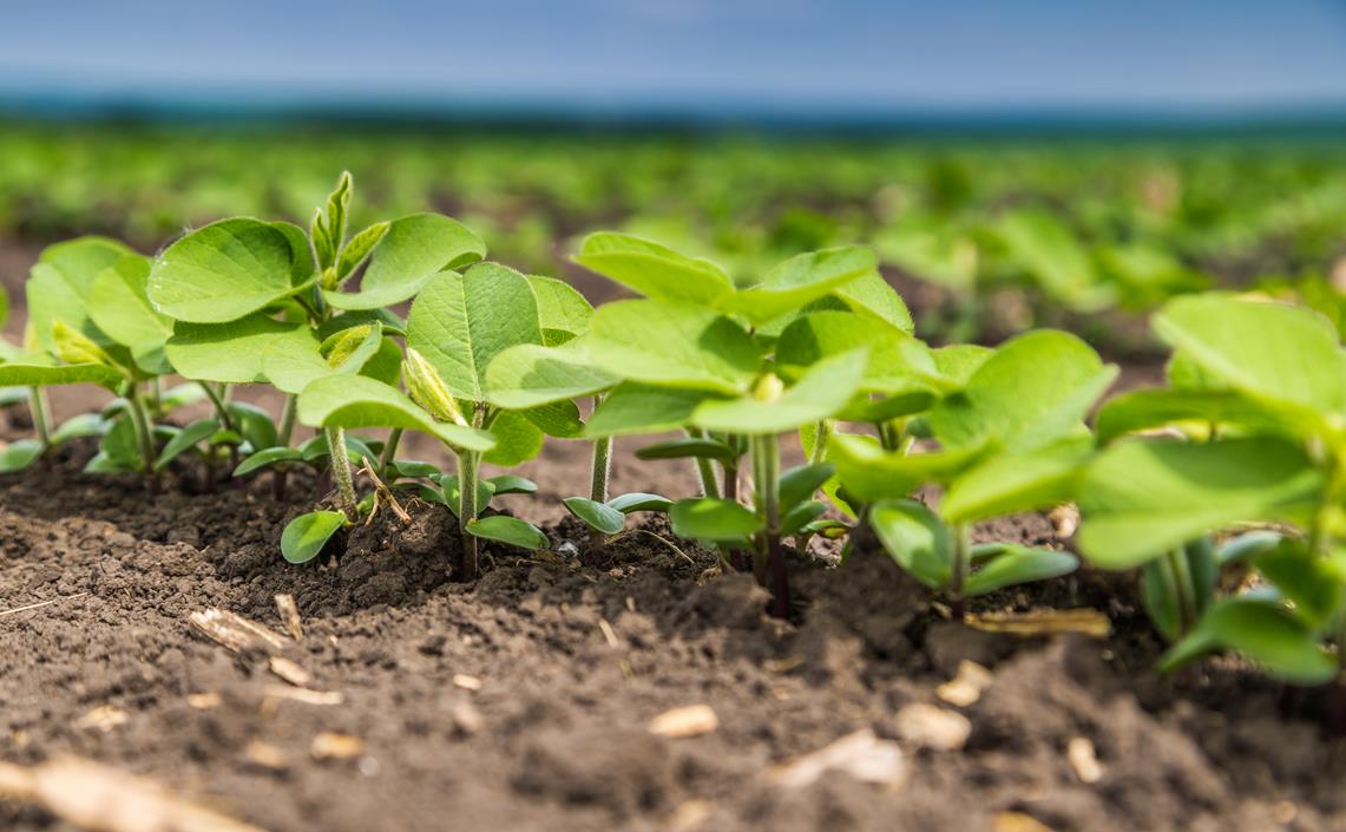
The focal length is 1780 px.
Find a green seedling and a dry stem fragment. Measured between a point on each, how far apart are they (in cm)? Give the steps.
Green seedling: at (982, 465), depth ≈ 32.7 cm
Dry stem fragment: at (235, 630), depth ≈ 37.7 cm
Difference across the image ≈ 15.4 cm
Depth difference = 37.7 - 32.7 = 5.0 cm
Distance = √(difference across the image² + depth difference²) = √(15.4² + 5.0²) = 16.2 cm
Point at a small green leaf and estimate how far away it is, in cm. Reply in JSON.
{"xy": [1258, 641], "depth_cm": 30.8}
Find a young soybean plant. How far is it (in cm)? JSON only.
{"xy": [727, 379], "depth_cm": 34.5}
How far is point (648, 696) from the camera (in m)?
0.336
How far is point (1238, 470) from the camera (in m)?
0.307
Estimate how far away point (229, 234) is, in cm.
40.8
